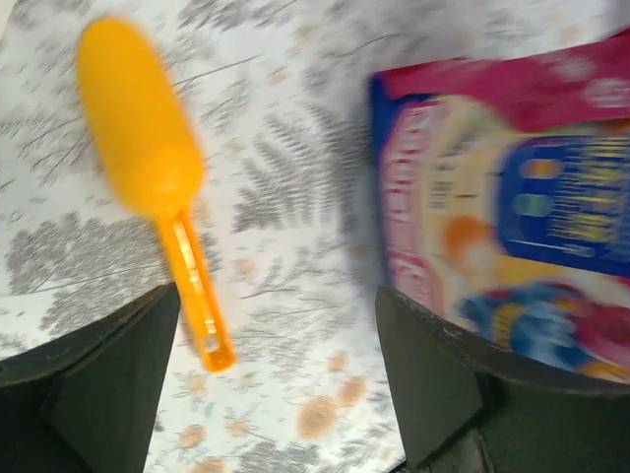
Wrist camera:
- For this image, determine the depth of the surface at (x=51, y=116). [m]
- Maybe 0.233 m.
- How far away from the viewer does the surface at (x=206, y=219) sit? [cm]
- Its depth is about 29.5 cm.
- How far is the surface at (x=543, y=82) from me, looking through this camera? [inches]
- The camera is 11.2 in from the surface at (x=543, y=82).
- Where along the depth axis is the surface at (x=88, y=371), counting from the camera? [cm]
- I'd estimate 7.7 cm.
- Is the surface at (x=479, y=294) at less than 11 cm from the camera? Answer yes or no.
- No.
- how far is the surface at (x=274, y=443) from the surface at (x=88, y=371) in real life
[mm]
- 319 mm
